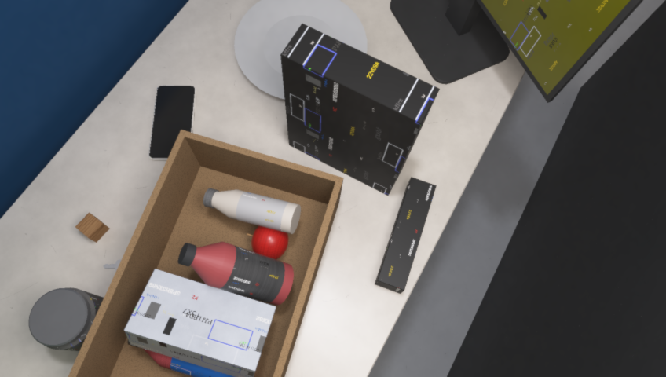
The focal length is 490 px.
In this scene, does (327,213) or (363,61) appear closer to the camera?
(363,61)

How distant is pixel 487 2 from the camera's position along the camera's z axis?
83.1 centimetres

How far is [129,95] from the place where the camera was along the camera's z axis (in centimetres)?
90.7

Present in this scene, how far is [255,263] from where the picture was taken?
2.264 feet

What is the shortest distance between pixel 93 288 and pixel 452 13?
0.810 m

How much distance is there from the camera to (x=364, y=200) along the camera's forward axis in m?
0.858

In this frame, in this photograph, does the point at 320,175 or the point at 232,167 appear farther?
the point at 232,167

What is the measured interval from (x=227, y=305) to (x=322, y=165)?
1.013 feet

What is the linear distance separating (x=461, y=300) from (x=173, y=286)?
1.279m

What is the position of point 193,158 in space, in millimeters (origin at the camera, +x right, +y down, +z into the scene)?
(-231, -50, 818)

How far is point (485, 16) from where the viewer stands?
991 mm

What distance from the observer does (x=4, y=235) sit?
810mm

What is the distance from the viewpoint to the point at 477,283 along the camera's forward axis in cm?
176.0

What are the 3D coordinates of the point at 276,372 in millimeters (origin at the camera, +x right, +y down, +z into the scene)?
(-73, 240, 645)

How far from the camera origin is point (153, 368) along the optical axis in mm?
748

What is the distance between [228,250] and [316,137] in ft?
0.780

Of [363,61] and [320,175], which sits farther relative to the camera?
[320,175]
